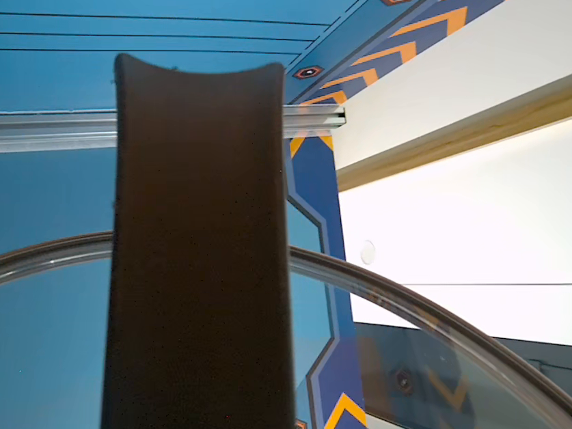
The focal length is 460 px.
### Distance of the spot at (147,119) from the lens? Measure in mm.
96 mm

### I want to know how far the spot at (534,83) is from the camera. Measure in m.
1.922 m

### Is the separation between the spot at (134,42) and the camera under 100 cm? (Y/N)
Y

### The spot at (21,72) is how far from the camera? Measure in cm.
53.6 cm

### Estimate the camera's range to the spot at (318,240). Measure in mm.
917 mm

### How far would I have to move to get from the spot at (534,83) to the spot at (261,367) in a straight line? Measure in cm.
209.0 cm

